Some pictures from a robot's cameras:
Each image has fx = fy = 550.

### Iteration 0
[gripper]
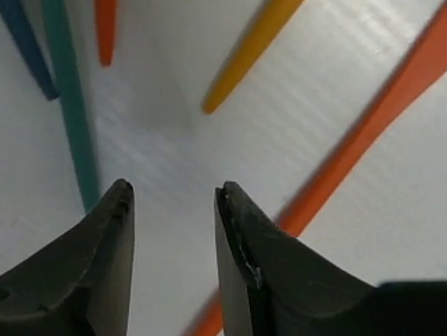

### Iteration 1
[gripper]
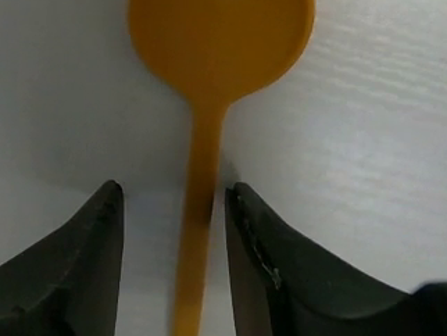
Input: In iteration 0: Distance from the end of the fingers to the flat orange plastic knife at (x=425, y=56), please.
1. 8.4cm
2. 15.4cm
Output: 1. 8.4cm
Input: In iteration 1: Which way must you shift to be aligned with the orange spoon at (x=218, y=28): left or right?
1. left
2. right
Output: 2. right
